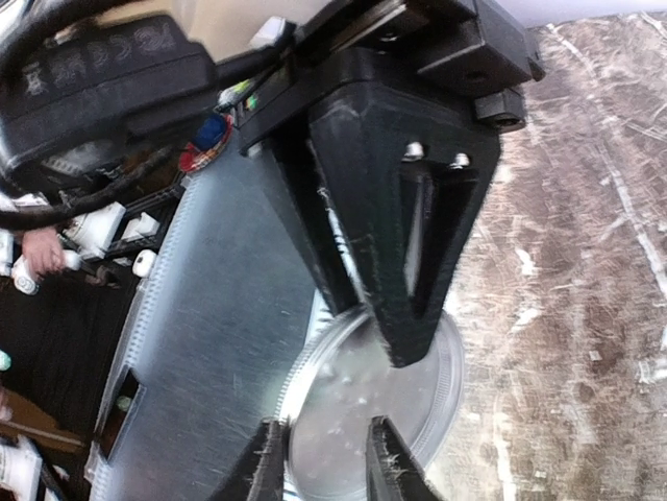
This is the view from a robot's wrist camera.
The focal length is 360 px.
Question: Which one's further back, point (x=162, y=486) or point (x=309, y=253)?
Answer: point (x=162, y=486)

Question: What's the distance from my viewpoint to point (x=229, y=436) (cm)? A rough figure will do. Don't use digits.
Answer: thirty-four centimetres

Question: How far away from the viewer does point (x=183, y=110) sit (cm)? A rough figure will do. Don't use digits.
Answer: seven centimetres

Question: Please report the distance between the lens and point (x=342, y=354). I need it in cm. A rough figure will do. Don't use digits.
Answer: ten centimetres

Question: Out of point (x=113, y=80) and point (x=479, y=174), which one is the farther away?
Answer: point (x=479, y=174)

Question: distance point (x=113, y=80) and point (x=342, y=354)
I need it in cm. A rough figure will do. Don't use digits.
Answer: nine centimetres

